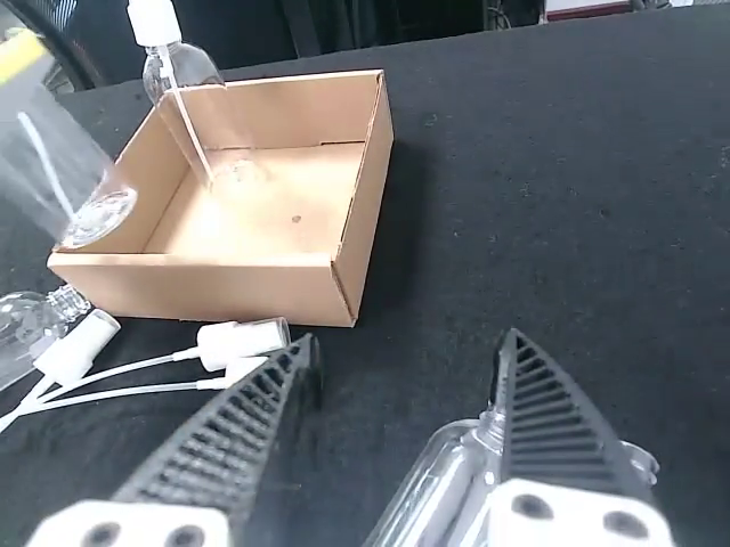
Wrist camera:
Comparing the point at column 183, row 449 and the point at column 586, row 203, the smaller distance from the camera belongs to the point at column 183, row 449.
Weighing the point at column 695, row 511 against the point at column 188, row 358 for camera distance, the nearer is the point at column 695, row 511.
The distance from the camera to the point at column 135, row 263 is 29.4 centimetres.
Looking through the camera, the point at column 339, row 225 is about 35.5 centimetres away.
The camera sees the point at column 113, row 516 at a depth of 7.6 centimetres.
